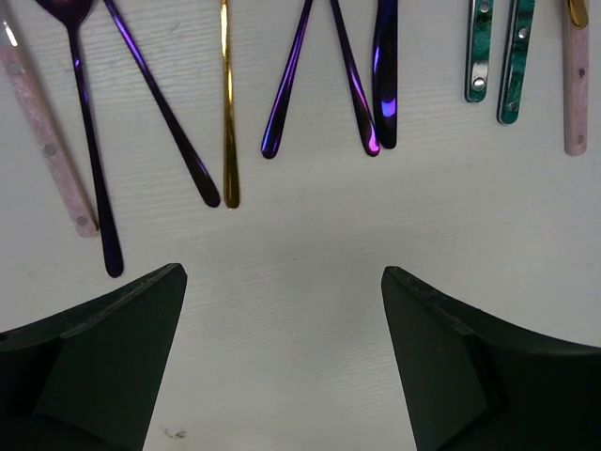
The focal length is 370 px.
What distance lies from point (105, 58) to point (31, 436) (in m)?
0.212

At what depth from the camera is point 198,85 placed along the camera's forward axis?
22.6 cm

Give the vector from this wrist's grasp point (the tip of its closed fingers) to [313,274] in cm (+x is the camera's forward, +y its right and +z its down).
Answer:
(11.9, 1.7, 1.5)

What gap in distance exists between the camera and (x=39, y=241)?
23.6 cm

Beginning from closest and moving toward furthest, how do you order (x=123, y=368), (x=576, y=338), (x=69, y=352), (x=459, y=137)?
(x=69, y=352)
(x=123, y=368)
(x=459, y=137)
(x=576, y=338)

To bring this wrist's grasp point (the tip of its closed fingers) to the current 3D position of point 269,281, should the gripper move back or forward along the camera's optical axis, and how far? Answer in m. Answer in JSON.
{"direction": "forward", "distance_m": 0.116}

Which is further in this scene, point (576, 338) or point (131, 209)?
point (576, 338)

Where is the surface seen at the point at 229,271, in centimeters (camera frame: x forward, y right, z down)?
(26.0, -4.8, 2.8)

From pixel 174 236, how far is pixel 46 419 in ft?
0.604

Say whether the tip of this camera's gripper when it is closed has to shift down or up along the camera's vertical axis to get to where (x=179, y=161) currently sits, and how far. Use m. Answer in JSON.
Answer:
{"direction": "up", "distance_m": 0.062}

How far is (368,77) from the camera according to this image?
0.238 metres

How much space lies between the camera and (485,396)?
0.070 m

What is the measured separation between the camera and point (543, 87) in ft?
0.840

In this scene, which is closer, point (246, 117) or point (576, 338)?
point (246, 117)

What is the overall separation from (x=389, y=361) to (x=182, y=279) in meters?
0.206

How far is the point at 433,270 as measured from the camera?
28.1cm

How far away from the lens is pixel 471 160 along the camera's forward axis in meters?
0.262

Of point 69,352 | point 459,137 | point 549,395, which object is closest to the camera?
point 549,395

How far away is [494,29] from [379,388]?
0.915ft

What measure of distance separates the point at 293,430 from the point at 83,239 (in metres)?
0.221

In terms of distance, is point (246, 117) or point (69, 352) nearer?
point (69, 352)

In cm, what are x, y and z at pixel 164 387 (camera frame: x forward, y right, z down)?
(27.6, -10.0, 11.8)

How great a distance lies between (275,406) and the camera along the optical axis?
294 millimetres

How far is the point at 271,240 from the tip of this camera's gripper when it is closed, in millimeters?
109

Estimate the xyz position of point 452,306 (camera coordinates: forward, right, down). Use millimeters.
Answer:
(98, 42, 20)

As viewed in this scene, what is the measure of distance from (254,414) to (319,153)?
8.30 inches

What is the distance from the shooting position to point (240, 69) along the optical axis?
0.742 ft
